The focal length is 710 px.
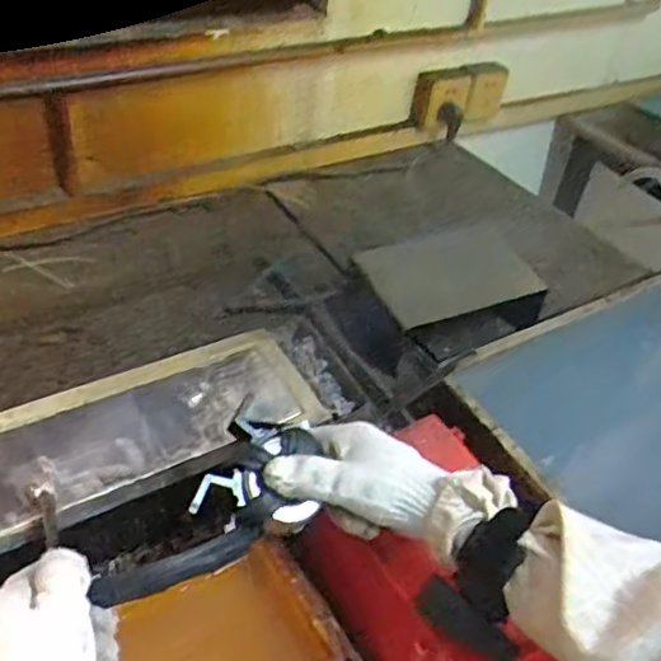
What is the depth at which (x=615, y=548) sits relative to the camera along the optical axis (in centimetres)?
42.0

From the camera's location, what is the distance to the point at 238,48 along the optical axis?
1069 millimetres

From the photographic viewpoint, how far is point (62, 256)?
0.985 meters

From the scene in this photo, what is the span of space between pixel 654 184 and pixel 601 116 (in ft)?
0.646

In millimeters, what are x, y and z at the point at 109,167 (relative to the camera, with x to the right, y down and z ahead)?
(-333, -246, 1067)

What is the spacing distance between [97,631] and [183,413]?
0.286 metres

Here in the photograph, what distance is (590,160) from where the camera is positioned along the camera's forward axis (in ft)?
5.154

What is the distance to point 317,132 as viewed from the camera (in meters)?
1.211

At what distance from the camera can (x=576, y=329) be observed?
1.566m

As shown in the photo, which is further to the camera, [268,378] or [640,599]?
[268,378]

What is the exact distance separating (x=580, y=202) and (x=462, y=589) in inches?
54.96

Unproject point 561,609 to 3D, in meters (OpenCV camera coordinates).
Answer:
(0.131, 0.159, 0.403)

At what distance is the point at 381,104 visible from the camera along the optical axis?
124.2 cm

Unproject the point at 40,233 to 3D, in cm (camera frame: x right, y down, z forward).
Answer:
(-41.6, -13.9, 101.3)

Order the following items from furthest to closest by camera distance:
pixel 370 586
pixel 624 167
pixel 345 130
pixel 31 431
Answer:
pixel 624 167
pixel 345 130
pixel 31 431
pixel 370 586

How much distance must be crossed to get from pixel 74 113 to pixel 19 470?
1.879 ft

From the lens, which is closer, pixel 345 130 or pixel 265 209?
pixel 265 209

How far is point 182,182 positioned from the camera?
114.2cm

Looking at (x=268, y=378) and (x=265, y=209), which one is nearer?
(x=268, y=378)

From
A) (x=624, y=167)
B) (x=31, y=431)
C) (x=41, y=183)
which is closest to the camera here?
(x=31, y=431)

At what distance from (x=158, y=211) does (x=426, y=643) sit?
2.645ft

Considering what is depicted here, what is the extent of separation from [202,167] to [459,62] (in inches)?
19.45

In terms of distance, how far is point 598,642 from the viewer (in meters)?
0.383
